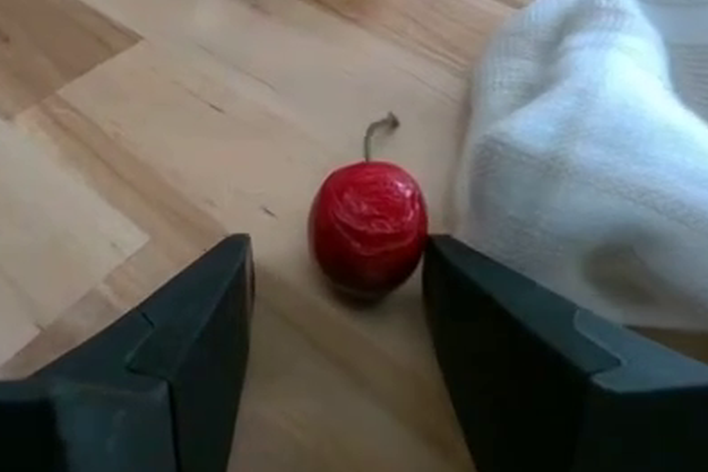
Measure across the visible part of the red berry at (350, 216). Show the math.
Actual size ≈ 2.2 cm
Edges: (308, 231), (422, 193)
Size in the image = √((422 − 308)² + (231 − 193)²) = 120 px
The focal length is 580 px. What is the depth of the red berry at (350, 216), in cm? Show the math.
Distance = focal length × actual size ÷ size in the image = 580 × 2.2 ÷ 120 = 10.6 cm
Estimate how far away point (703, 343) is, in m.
0.105
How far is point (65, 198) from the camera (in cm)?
12.0
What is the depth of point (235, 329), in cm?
8.8
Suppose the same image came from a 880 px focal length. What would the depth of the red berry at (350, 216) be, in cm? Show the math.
Distance = focal length × actual size ÷ size in the image = 880 × 2.2 ÷ 120 = 16.1 cm
